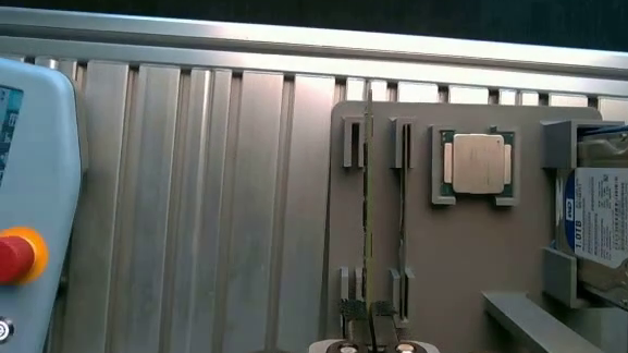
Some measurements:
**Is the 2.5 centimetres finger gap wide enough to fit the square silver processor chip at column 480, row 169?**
Nope

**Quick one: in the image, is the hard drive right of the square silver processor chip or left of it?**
right

